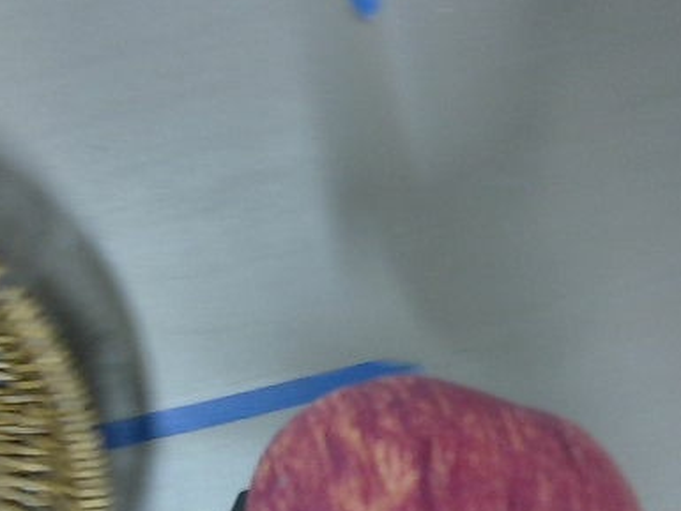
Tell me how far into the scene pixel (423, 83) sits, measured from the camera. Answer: about 0.273 metres
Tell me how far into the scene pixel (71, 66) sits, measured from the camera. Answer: about 0.274 metres
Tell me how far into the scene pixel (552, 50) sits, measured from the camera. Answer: about 0.270 metres
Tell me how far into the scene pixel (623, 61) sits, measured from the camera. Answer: about 0.271 metres
